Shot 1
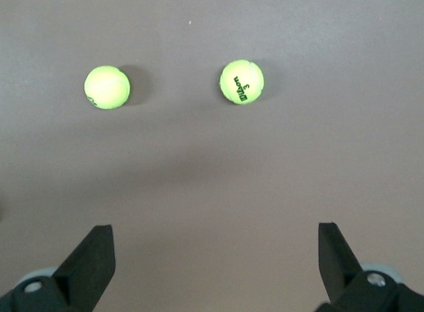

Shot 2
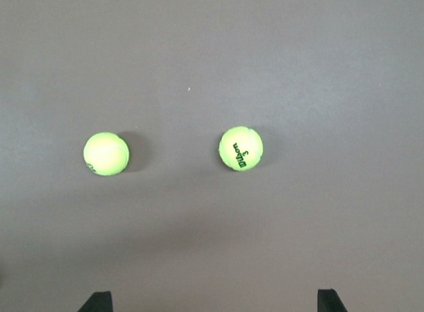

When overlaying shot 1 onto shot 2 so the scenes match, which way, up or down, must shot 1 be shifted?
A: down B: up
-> A
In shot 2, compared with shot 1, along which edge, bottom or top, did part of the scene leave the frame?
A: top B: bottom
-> B
